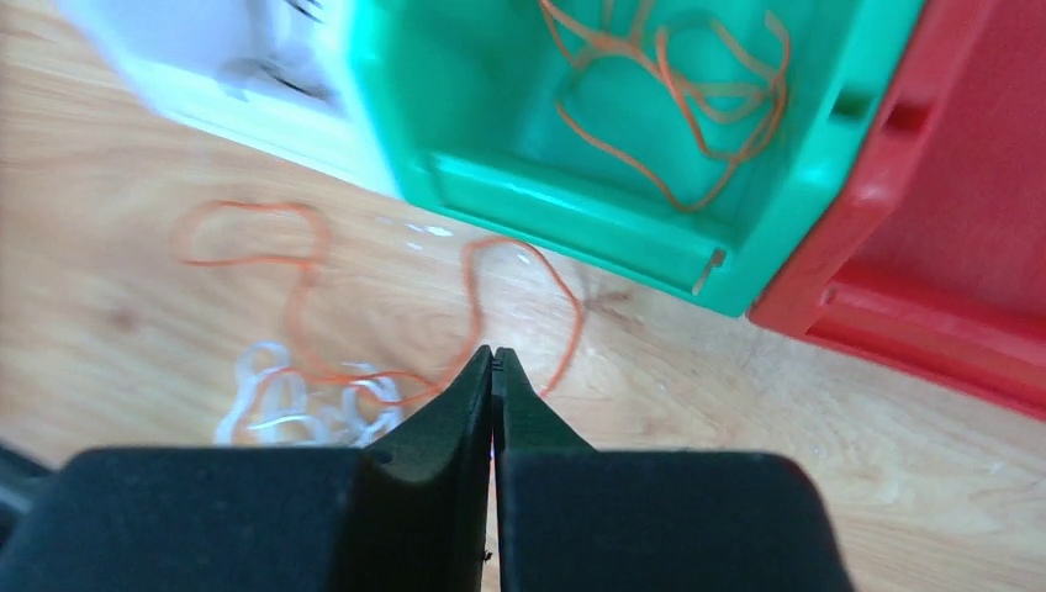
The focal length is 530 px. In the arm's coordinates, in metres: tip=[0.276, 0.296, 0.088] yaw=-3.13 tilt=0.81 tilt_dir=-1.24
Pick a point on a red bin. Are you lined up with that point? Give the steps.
Red bin: pixel (909, 315)
Where the gripper would land if lowered vertically: (558, 323)
Gap right in the image ≈ 0.106 m
Gap up in the image ≈ 0.015 m
Image right, in the arm's axes = (cos(yaw), sin(yaw)) = (cos(-3.13), sin(-3.13)) = (-1.000, -0.012)
Image up, in the arm's axes = (-sin(yaw), cos(yaw)) = (0.012, -1.000)
Move = gap right * image right + gap up * image up = 0.106 * (-1.000, -0.012) + 0.015 * (0.012, -1.000) = (-0.106, -0.016) m
Goal = tip + move = (0.276, 0.296) + (-0.106, -0.016) = (0.170, 0.280) m
Length of the move = sqrt((-0.106)^2 + (-0.016)^2) = 0.107 m
Lined up (within 0.02 m)? 0.107 >= 0.02, so no
